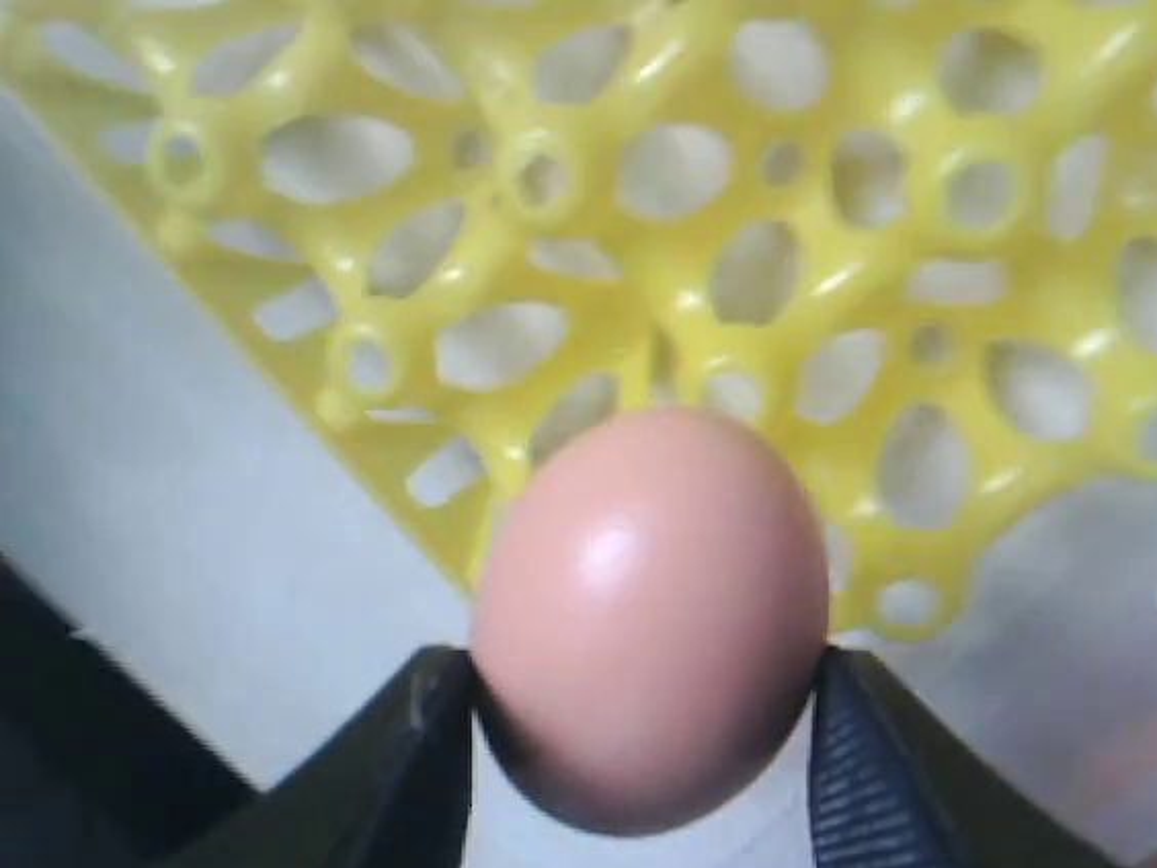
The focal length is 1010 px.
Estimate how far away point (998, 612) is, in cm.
21.9
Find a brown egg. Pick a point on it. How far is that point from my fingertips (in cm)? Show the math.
Where the fingertips would meet: at (649, 718), depth ≈ 12.0 cm
Brown egg: at (653, 604), depth ≈ 10.2 cm
Forward = object depth - fingertip depth = 10.2 - 12.0 = -1.8 cm
Right of the fingertips ≈ 0.0 cm
Down from the fingertips ≈ -1.6 cm
Straight-line distance = sqrt(forward^2 + right^2 + down^2) = sqrt((-1.8)^2 + 0.0^2 + (-1.6)^2) = 2.4 cm
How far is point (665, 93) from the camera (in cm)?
16.5
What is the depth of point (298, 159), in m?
0.229
